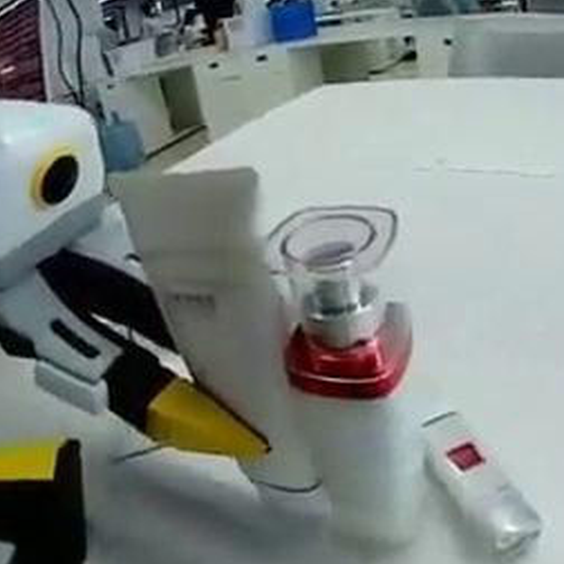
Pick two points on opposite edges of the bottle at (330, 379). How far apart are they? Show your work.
True span ≈ 3.7 cm
Endpoints: (289, 384), (405, 371)
Span in pixels = √((405 − 289)² + (384 − 371)²) = 117 px
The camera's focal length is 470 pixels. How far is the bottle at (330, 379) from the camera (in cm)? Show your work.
Distance from the camera = focal length × true span / span in pixels = 470 × 3.7 / 117 = 14.9 cm
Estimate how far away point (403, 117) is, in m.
0.826
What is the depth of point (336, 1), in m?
4.733
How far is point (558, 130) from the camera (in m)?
0.653
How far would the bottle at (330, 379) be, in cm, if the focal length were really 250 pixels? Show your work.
Distance from the camera = focal length × true span / span in pixels = 250 × 3.7 / 117 = 7.9 cm
